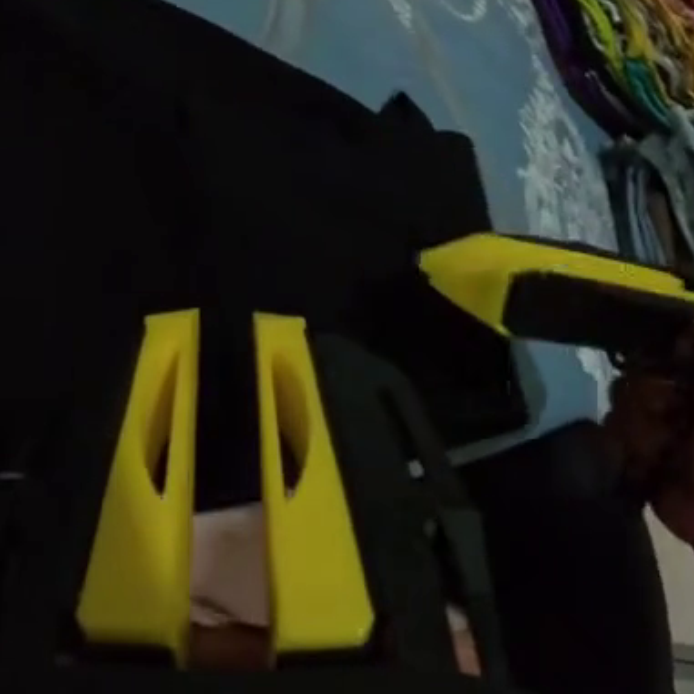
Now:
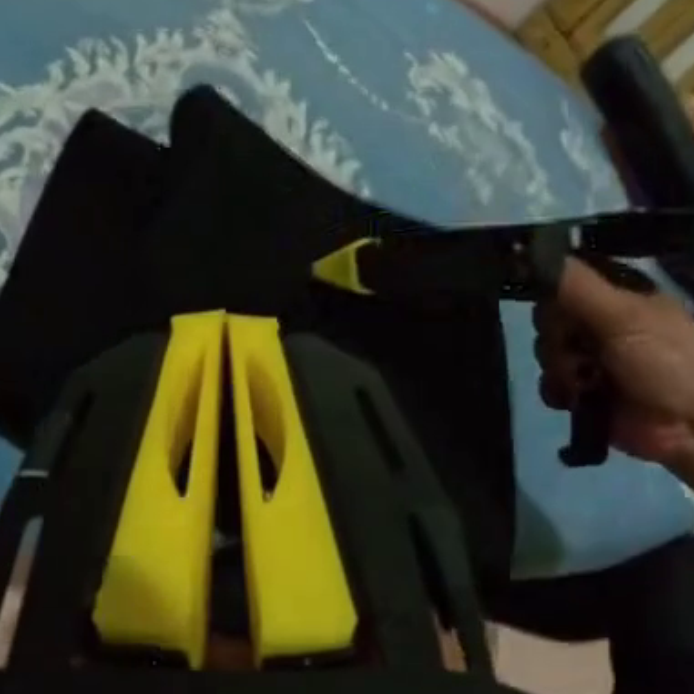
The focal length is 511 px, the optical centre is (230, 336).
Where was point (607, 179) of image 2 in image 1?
out of view
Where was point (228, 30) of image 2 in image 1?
out of view
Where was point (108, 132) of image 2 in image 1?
out of view
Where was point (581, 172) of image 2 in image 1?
out of view
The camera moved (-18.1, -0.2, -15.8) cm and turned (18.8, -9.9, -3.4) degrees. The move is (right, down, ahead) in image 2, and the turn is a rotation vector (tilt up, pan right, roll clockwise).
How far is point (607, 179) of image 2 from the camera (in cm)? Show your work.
Same point in image 1: out of view, so can't triangulate
Estimated depth ≈ 98.5 cm
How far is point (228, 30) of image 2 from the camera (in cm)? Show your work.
Same point in image 1: out of view, so can't triangulate
Estimated depth ≈ 58.0 cm
